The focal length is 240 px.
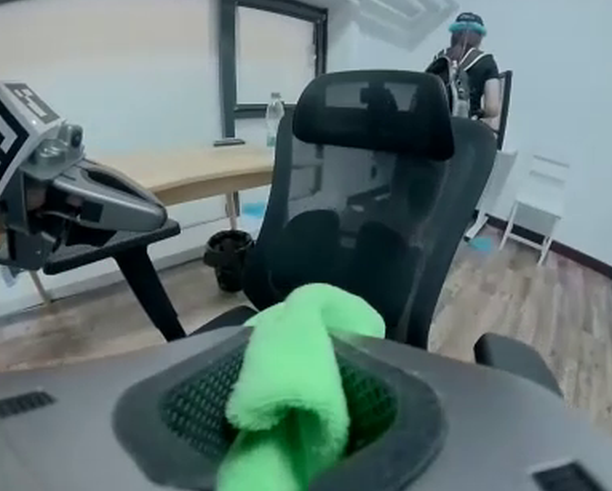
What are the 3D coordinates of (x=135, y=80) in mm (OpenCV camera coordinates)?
(-1020, -964, 1029)

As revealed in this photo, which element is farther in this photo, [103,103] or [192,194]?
[103,103]

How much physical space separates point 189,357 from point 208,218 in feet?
5.912

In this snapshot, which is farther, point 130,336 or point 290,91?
point 290,91

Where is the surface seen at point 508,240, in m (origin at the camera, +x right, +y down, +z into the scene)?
(2.010, 0.011, 2.047)

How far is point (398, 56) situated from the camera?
2006mm

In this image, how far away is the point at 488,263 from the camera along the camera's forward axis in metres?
1.769

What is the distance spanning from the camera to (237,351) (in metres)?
0.093

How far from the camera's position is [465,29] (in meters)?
0.968

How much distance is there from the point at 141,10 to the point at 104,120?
2.400ft

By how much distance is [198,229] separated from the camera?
67.99 inches

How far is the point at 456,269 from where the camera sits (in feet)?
5.665

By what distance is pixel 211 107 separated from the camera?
1.413m

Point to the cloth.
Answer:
[286, 403]

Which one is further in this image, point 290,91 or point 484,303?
point 290,91

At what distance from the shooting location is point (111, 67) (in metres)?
0.906

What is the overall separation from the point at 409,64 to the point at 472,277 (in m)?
2.211

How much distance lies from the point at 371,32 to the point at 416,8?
1.812 ft
